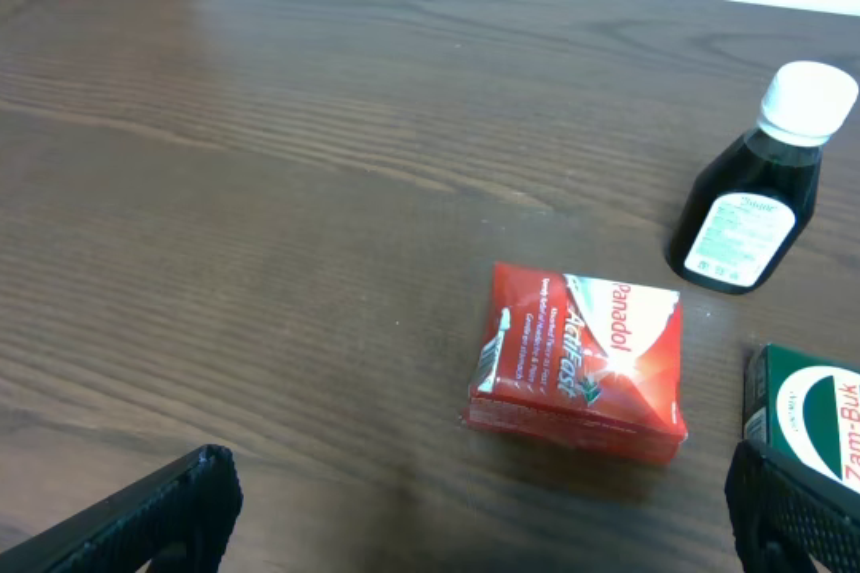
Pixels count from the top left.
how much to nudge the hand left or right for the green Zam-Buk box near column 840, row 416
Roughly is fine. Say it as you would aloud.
right fifteen centimetres

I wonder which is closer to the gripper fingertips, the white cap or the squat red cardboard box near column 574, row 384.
the squat red cardboard box

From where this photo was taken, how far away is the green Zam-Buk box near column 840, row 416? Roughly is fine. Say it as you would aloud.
twenty centimetres

